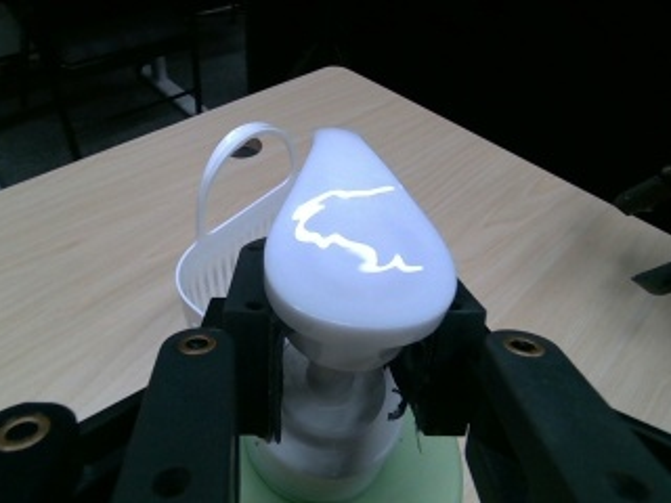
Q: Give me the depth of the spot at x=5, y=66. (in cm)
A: 169.1
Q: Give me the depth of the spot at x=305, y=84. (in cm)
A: 63.1
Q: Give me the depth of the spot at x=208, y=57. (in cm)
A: 202.0
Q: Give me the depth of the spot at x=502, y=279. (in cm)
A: 42.5
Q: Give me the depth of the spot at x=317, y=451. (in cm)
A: 10.9
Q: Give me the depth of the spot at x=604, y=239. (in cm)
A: 48.3
